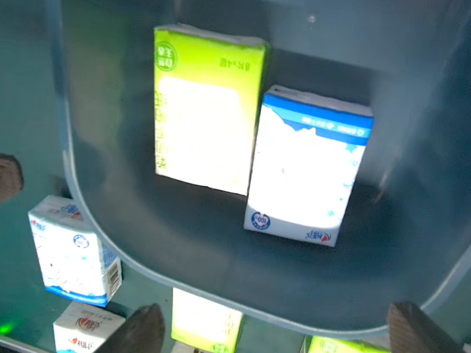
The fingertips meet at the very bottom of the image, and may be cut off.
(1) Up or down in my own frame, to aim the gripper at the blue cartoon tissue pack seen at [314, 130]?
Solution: Up.
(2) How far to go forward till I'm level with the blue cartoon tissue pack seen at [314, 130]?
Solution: Approx. 6.8 centimeters.
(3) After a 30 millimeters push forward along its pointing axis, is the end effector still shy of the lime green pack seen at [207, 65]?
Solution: Yes.
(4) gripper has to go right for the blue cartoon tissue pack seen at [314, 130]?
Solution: Yes.
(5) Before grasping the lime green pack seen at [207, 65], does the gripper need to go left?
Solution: Yes.
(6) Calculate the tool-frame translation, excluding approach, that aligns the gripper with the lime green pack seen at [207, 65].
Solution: Left: 2.9 centimeters / up: 6.5 centimeters.
